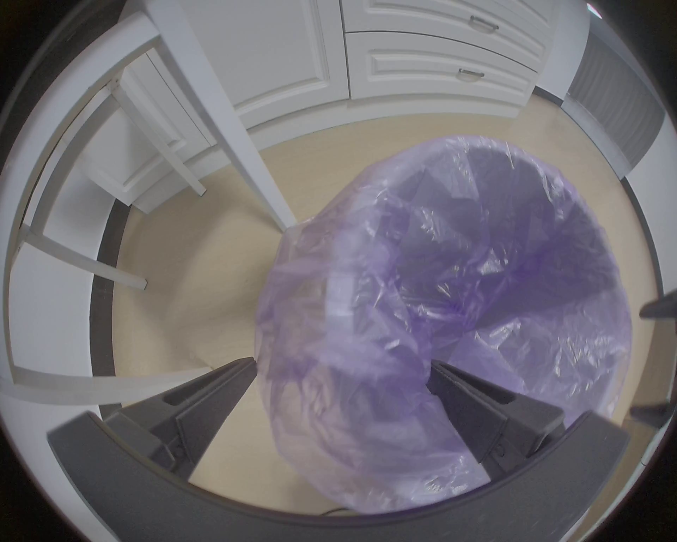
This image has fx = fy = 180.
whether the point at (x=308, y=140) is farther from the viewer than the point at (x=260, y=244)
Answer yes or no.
Yes
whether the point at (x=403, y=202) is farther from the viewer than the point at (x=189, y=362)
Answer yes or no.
No
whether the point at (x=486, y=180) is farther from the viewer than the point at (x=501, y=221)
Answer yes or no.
No
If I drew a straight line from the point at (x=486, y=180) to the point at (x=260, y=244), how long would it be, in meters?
0.375 m
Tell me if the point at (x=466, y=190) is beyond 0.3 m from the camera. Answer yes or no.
No
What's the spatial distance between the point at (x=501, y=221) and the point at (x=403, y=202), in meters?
0.117 m
